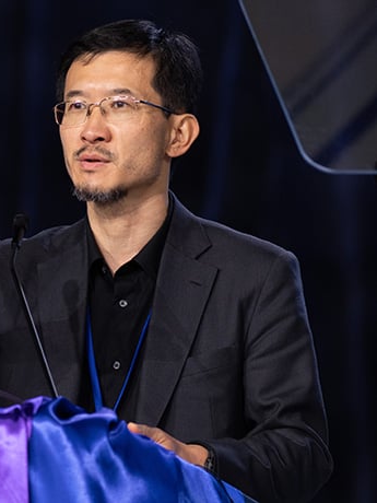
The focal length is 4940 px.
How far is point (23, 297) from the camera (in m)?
6.689
